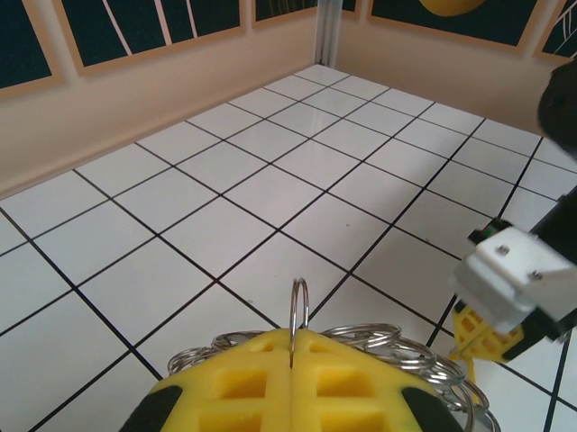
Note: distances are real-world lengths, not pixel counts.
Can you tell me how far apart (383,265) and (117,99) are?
469mm

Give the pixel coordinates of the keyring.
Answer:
[298,306]

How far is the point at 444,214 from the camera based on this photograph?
0.461 metres

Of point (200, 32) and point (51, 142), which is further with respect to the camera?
point (200, 32)

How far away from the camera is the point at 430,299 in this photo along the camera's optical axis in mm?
362

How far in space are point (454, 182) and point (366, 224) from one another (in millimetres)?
174

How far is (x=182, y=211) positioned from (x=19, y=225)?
0.189 metres

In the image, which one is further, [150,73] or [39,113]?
[150,73]

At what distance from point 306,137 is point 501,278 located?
0.447 m

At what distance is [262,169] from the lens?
0.520 meters

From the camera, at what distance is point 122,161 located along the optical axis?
0.521 m

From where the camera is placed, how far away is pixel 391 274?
1.264ft

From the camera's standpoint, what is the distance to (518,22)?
63.6 cm

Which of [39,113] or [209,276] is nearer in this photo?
[209,276]

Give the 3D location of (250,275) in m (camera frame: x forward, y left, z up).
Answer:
(0.376, 0.039, -0.061)

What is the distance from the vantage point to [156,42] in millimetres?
561

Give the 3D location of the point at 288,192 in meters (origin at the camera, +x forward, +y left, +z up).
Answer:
(0.483, -0.003, 0.035)

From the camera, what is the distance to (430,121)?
652 mm
